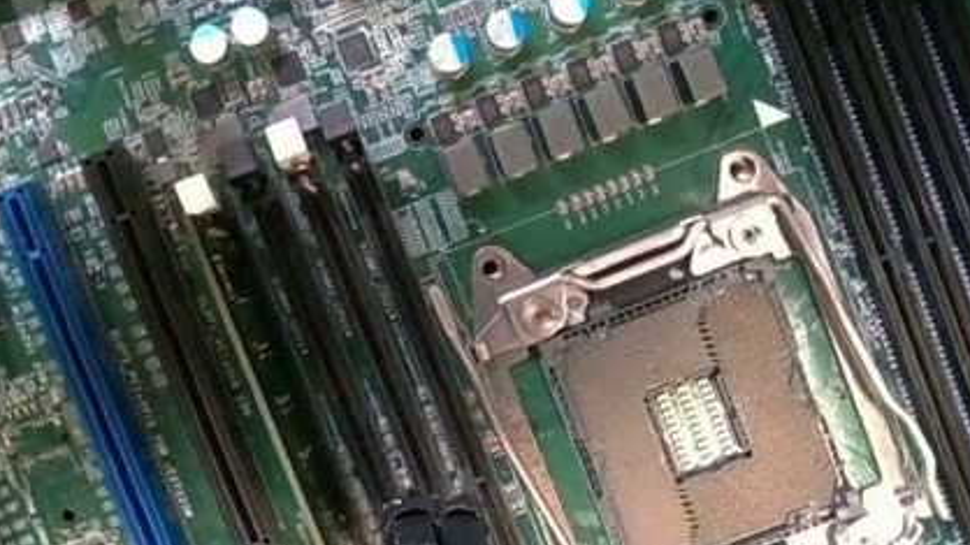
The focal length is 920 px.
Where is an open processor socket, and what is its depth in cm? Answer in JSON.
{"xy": [690, 404], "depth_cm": 19.4}
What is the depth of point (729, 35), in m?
0.191
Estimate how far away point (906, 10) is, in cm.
18.6
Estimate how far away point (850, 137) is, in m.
0.187
